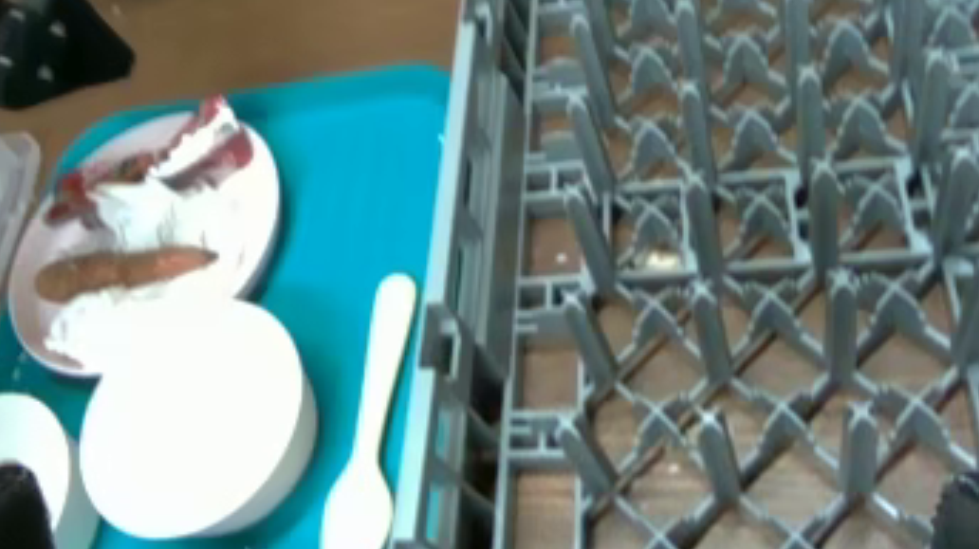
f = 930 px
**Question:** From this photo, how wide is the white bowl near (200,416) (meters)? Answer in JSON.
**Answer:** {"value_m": 0.120}

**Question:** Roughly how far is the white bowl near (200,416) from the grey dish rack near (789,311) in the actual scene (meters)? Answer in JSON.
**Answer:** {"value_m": 0.296}

